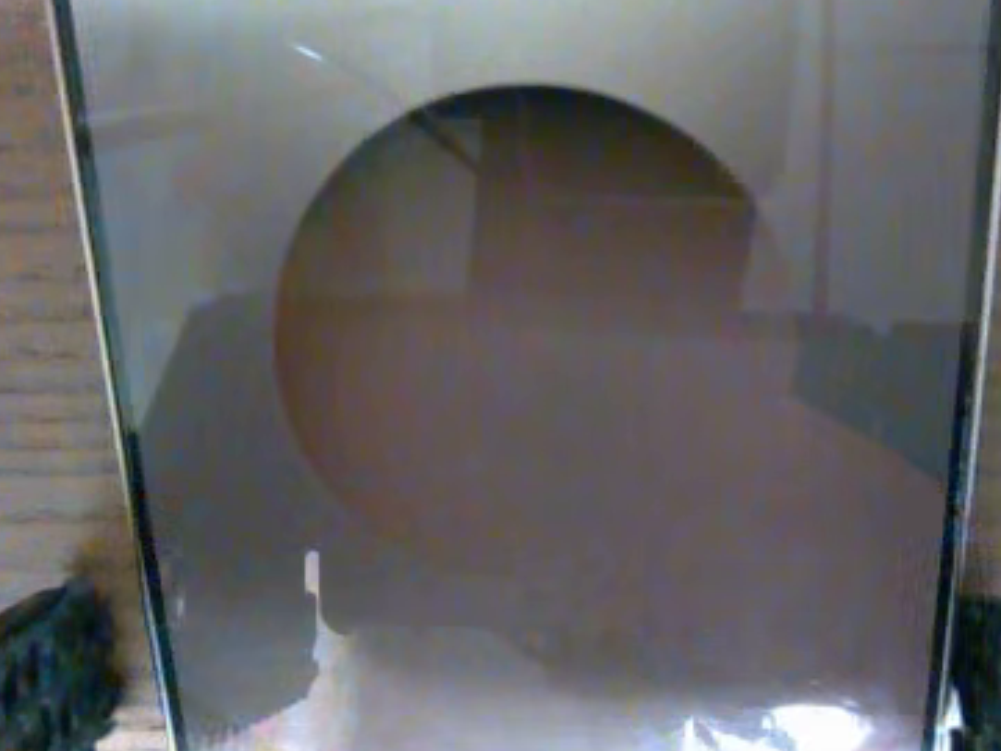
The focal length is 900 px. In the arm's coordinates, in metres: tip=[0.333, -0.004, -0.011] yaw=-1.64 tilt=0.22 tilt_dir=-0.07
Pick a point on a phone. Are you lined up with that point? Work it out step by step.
Phone: pixel (544, 386)
Going straight down, the gripper lands at: (540, 646)
Offset right in the picture: about 0.000 m
Offset up in the picture: about 0.029 m
Picture right, in the arm's axes = (cos(yaw), sin(yaw)) = (cos(-1.64), sin(-1.64)) = (-0.069, -0.998)
Picture up, in the arm's axes = (-sin(yaw), cos(yaw)) = (0.998, -0.069)
Move = offset right * picture right + offset up * picture up = 0.000 * (-0.069, -0.998) + 0.029 * (0.998, -0.069) = (0.029, -0.002) m
New position = tip + move = (0.333, -0.004) + (0.029, -0.002) = (0.362, -0.006) m
Distance to move = sqrt(0.029^2 + (-0.002)^2) = 0.029 m
Lined up (within 0.02 m)? 0.029 >= 0.02, so no
